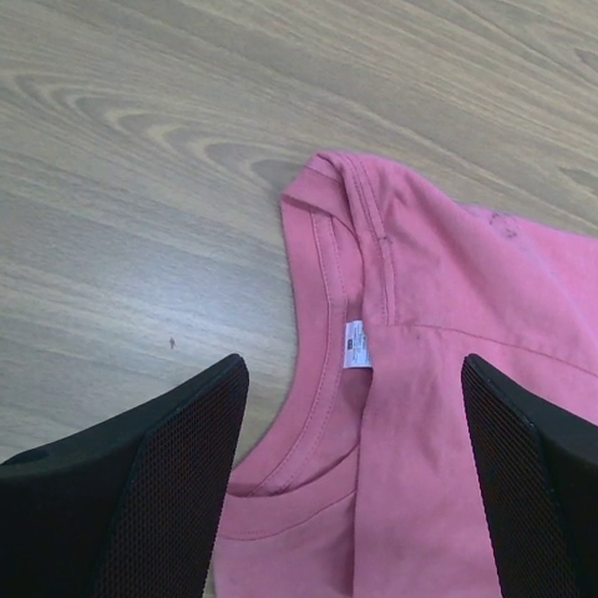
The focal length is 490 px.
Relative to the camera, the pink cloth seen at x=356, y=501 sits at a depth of 0.26m.
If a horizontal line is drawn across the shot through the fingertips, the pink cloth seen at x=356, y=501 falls below it.
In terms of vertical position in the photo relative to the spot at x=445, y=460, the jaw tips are further up.
